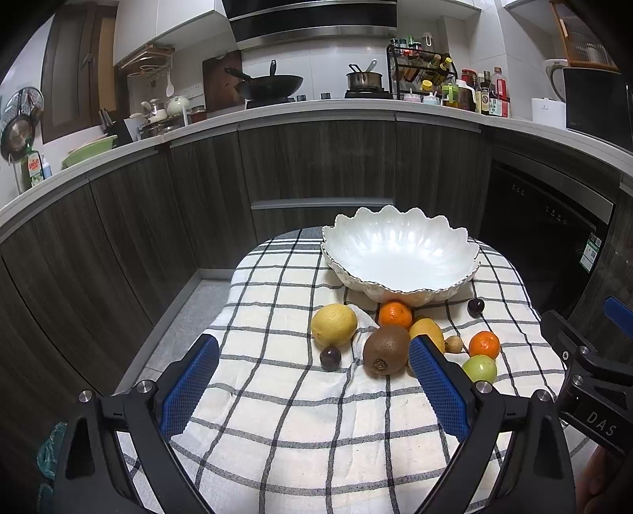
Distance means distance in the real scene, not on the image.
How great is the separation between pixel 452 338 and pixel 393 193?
0.735 m

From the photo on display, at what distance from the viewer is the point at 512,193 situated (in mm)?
592

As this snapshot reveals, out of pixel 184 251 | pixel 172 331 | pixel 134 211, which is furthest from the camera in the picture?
pixel 184 251

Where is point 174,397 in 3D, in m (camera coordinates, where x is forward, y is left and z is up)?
(0.063, 0.046, -0.042)

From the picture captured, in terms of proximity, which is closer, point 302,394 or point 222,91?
point 302,394

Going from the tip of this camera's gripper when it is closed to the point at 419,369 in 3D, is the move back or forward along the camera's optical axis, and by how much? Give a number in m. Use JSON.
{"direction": "back", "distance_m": 0.036}

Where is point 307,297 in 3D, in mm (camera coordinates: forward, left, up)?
(396, 10, -46)

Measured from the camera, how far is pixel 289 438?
0.679 ft

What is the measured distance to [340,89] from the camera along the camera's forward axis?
43.14 inches

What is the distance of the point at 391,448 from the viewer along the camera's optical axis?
0.186 m

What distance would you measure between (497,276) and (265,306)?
451 millimetres

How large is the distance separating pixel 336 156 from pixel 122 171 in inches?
32.22

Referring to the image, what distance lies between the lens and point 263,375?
277mm

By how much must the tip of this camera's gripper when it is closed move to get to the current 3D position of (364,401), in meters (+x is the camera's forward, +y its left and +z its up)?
(0.108, -0.057, -0.112)

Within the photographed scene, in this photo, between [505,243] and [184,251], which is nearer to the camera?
[505,243]

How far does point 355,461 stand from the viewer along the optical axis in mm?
180

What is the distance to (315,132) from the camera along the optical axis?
0.784 metres

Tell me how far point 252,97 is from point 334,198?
63.8cm

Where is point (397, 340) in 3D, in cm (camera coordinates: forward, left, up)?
(25.4, -9.5, -8.0)

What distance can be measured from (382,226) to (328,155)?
0.472m

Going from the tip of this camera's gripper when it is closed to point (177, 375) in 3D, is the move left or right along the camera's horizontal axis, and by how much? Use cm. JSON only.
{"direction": "left", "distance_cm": 4.9}

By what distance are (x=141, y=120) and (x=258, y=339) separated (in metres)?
1.639

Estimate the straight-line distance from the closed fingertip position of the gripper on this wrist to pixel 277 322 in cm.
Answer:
23.3

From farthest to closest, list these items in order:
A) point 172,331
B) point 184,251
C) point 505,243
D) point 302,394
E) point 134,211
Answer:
point 184,251, point 172,331, point 134,211, point 505,243, point 302,394

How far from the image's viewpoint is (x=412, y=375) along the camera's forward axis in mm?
257

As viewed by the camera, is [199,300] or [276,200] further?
[199,300]

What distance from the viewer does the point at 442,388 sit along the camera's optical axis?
0.235 feet
